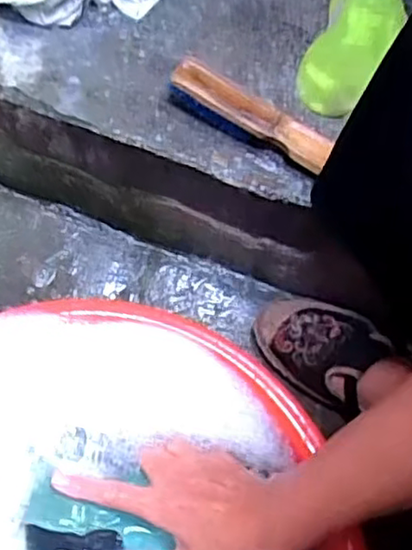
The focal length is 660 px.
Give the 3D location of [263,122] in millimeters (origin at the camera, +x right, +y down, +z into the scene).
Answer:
(54, -145, 631)

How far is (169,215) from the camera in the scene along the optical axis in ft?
2.30

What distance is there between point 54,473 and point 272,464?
0.543 ft

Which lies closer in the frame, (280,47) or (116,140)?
(116,140)

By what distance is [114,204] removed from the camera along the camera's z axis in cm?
71.4

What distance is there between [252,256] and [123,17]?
299 mm

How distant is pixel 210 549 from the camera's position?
456 mm

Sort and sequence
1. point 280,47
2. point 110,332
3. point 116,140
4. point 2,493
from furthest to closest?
1. point 280,47
2. point 116,140
3. point 110,332
4. point 2,493

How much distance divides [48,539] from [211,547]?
12.2cm

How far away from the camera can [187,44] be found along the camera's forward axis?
2.341 ft

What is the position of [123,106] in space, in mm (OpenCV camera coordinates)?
(-82, -169, 649)

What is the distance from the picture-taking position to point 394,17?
0.74 m

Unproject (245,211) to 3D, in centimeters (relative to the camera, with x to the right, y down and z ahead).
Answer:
(3.8, -6.3, 65.6)

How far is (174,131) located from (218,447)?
12.11 inches

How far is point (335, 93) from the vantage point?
0.67 m

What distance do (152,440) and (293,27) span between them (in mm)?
468

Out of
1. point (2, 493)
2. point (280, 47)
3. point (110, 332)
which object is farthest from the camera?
point (280, 47)

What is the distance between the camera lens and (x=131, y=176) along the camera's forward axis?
67.3 cm

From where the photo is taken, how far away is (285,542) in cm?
43.8

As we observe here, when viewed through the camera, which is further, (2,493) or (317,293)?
(317,293)

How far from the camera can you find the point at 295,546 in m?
0.44

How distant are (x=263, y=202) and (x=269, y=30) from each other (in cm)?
21.1

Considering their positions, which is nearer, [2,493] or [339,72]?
[2,493]
